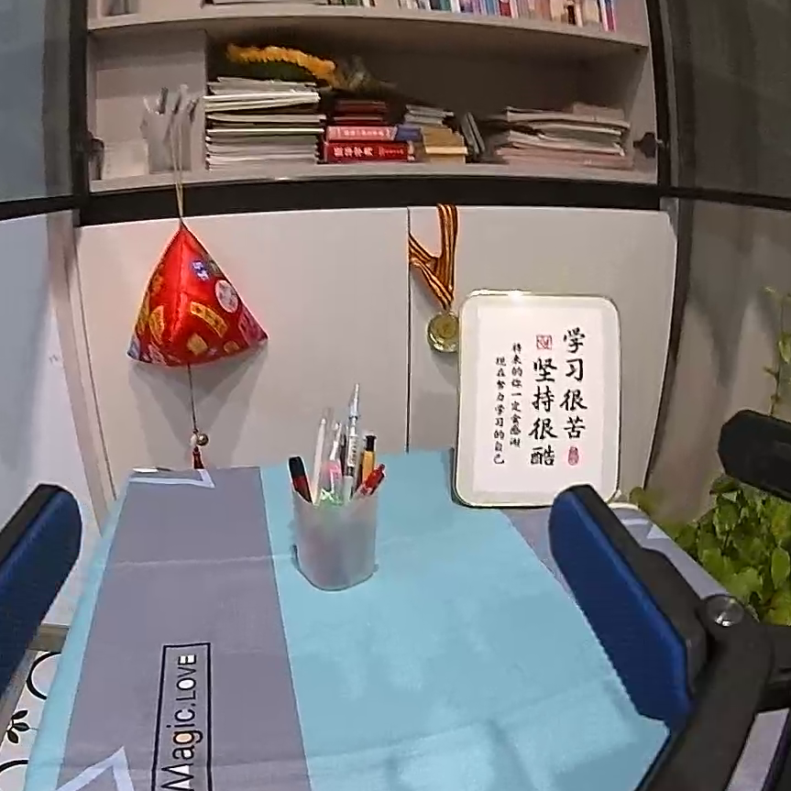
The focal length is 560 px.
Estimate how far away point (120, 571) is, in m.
0.483
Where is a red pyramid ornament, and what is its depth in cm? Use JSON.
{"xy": [193, 320], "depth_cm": 71.0}
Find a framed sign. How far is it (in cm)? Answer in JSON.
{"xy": [540, 361], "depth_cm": 59.7}
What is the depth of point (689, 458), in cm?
97.4
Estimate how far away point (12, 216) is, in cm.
58.0
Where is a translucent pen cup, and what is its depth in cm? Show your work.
Location: (331, 534)
Edges: (293, 541), (375, 541)
Apparent size = 375 - 293 = 82 px
Real size ≈ 7.2 cm
Depth = focal length · real size / apparent size = 560 · 7.2 / 82 = 49.2 cm
